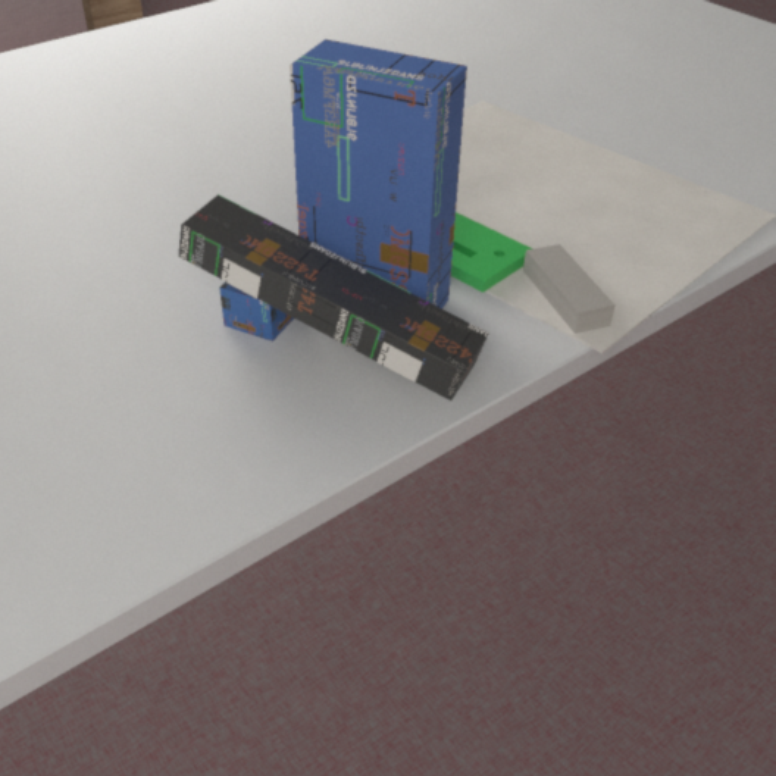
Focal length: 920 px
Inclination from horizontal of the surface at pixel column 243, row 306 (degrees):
90
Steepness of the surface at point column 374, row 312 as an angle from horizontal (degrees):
14
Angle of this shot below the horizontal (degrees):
41
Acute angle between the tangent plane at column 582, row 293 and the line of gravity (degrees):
90
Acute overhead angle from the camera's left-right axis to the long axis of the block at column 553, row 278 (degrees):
70
